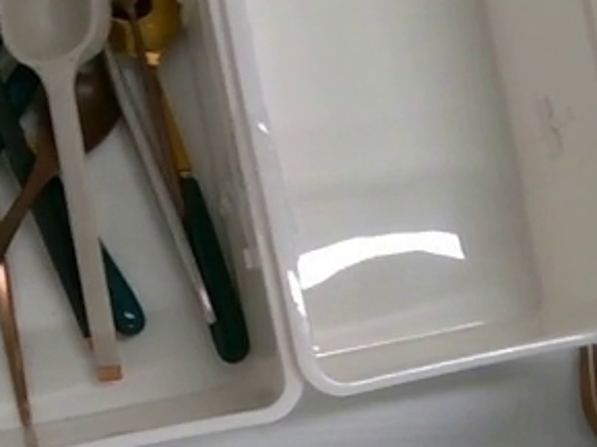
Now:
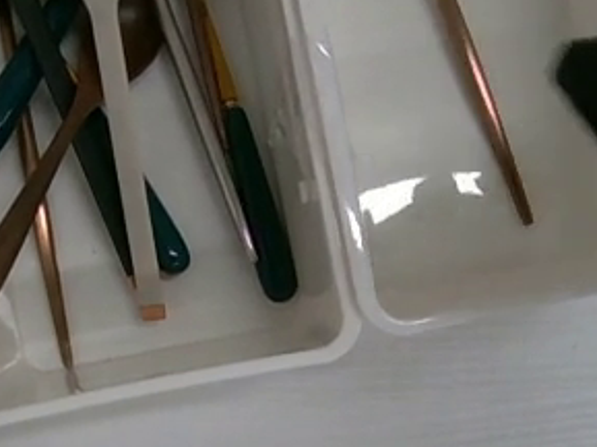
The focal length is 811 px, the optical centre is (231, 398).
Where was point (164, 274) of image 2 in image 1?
[120, 335]
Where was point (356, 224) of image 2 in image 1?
[297, 289]
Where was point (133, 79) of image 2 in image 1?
[89, 150]
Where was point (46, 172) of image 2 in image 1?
[5, 234]
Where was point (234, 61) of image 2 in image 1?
[187, 134]
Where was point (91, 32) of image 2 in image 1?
[48, 106]
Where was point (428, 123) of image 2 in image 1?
[372, 191]
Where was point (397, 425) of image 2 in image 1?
out of view
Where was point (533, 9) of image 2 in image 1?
[469, 86]
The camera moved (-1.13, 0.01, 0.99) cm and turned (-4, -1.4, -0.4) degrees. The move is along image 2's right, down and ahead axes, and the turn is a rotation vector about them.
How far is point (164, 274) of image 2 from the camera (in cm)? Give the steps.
Match in image 1: (120, 335)
Lens distortion: small
Corrected for the turn = (120, 335) rotated by (4, 1.4, 0.4) degrees = (140, 277)
Parallax in x = 140 − 164 = -24 px
Pixels from centre = 140 − 231 = -91 px
Depth = (focal length × move right − pixels from centre × move ahead) ÷ parallax = (811 × (-1.13) − (-91) × 0.99) ÷ (-24) = (-916.43 − (-90.09)) ÷ (-24) = -826.34 ÷ (-24) = 34.4 cm
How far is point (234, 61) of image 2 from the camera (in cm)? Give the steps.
Match in image 1: (187, 134)
Lens distortion: small
Corrected for the turn = (187, 134) rotated by (4, 1.4, 0.4) degrees = (208, 70)
Parallax in x = 208 − 234 = -26 px
Pixels from centre = 208 − 231 = -23 px
Depth = (focal length × move right − pixels from centre × move ahead) ÷ parallax = (811 × (-1.13) − (-23) × 0.99) ÷ (-26) = (-916.43 − (-22.77)) ÷ (-26) = -893.66 ÷ (-26) = 34.4 cm
